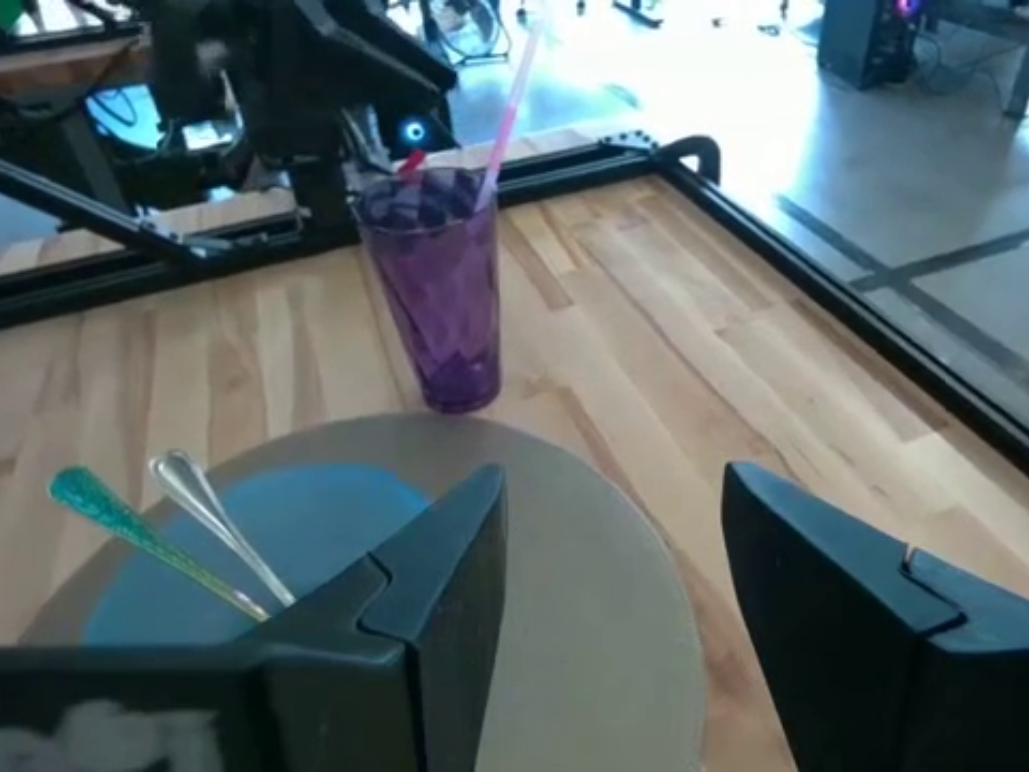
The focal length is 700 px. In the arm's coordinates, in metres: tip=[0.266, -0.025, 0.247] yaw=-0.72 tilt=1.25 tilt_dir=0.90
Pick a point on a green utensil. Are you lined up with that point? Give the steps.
Green utensil: pixel (118, 526)
Going straight down, the gripper lands: below the image
Offset right in the image ≈ -0.257 m
Offset up in the image ≈ 0.149 m
Image right, in the arm's axes = (cos(yaw), sin(yaw)) = (cos(-0.72), sin(-0.72)) = (0.752, -0.659)
Image up, in the arm's axes = (-sin(yaw), cos(yaw)) = (0.659, 0.752)
Move = offset right × image right + offset up × image up = -0.257 × (0.752, -0.659) + 0.149 × (0.659, 0.752) = (-0.095, 0.281) m
Goal = tip + move = (0.266, -0.025) + (-0.095, 0.281) = (0.171, 0.256) m
Length of the move = √((-0.095)² + 0.281²) = 0.297 m
Lined up (within 0.02 m)? 0.297 ≥ 0.02, so no
